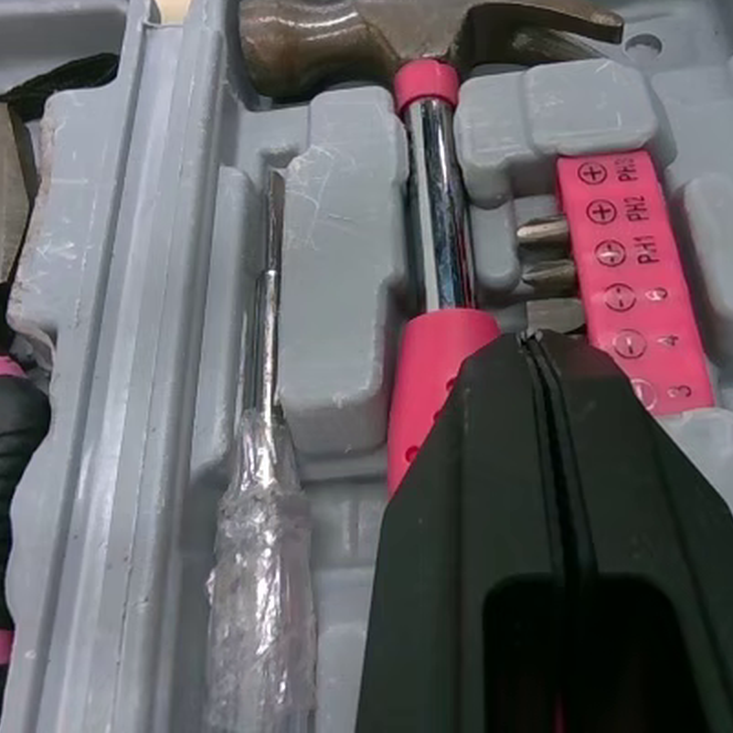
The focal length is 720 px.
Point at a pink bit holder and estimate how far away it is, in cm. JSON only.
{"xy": [633, 276], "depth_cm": 11.1}
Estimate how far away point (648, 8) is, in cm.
15.1
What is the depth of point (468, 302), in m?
0.115
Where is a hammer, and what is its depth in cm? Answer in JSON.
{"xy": [421, 39], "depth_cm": 13.9}
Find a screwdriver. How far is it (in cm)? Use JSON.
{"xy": [262, 569], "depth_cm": 10.1}
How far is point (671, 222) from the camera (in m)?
0.120
